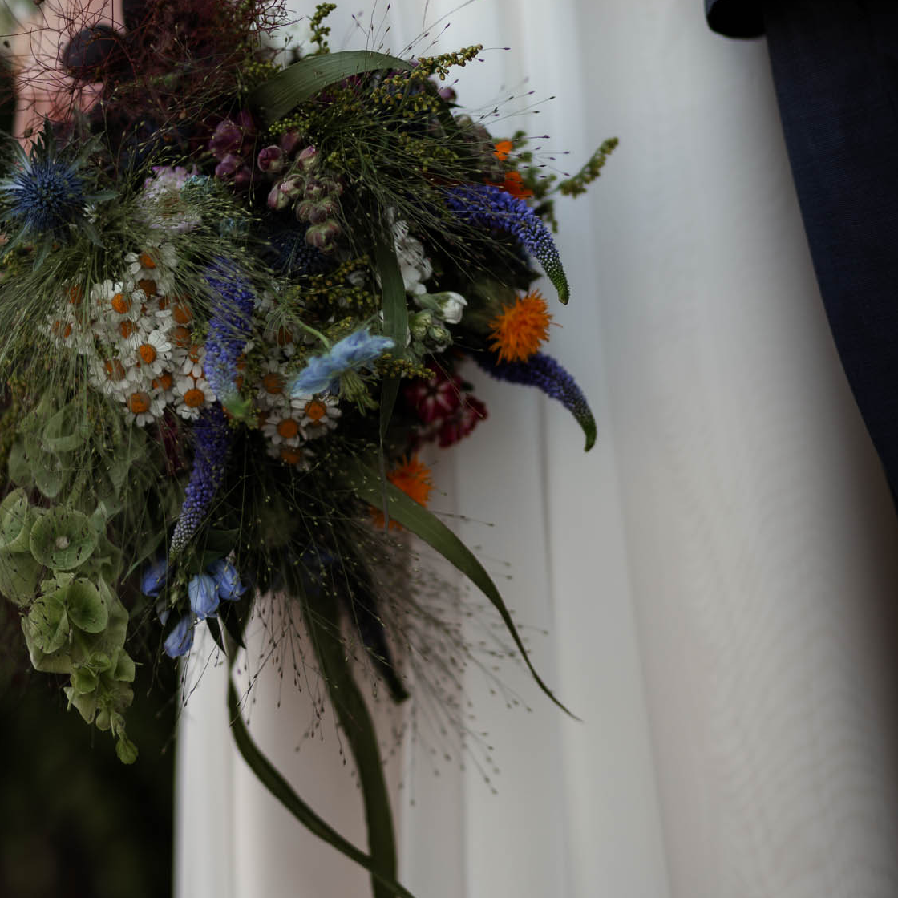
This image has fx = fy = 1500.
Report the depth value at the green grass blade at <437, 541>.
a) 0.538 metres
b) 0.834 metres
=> a) 0.538 metres
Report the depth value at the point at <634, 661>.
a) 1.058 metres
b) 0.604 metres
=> b) 0.604 metres
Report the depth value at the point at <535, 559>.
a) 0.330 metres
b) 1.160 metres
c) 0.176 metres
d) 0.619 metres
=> d) 0.619 metres
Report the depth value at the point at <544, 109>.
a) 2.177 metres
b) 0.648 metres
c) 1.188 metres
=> b) 0.648 metres
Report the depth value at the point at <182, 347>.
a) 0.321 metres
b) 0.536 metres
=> b) 0.536 metres
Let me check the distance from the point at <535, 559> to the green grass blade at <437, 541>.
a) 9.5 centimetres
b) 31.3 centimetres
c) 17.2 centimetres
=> a) 9.5 centimetres
